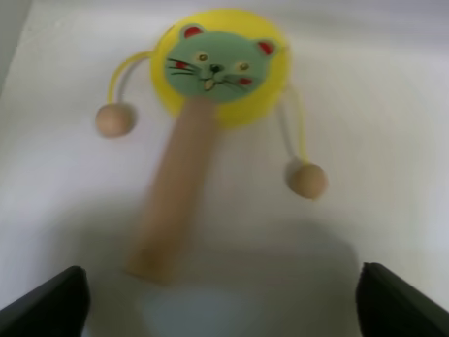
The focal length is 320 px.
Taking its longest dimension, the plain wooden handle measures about 68 mm.
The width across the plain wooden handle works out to 17 mm.
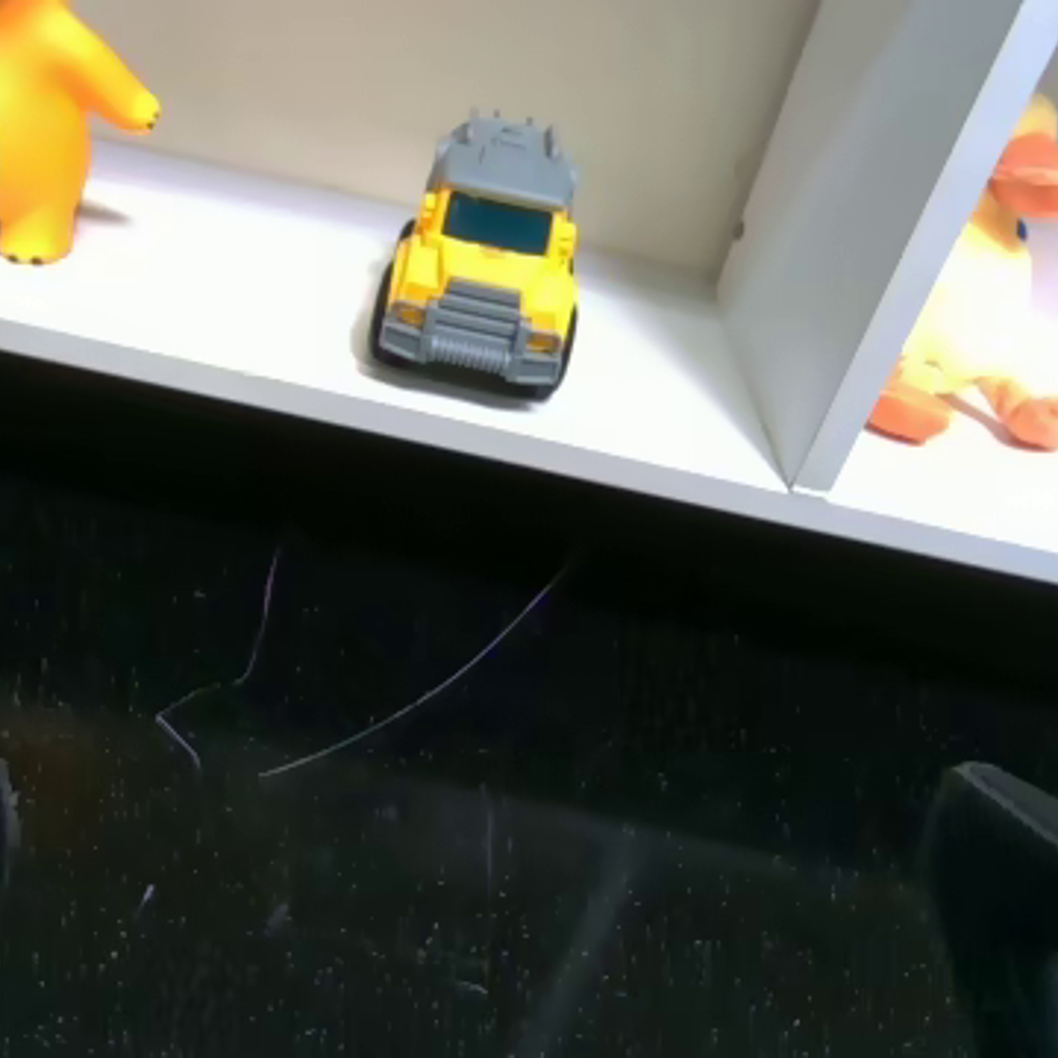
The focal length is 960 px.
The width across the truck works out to 51 mm.
